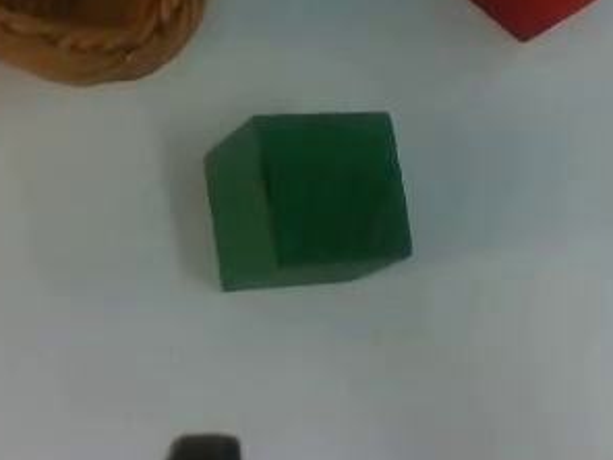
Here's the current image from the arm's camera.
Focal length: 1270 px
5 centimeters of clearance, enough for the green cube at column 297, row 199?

No

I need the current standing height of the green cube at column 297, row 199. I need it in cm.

4.8 centimeters

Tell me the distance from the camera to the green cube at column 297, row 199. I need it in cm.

38.9 centimeters

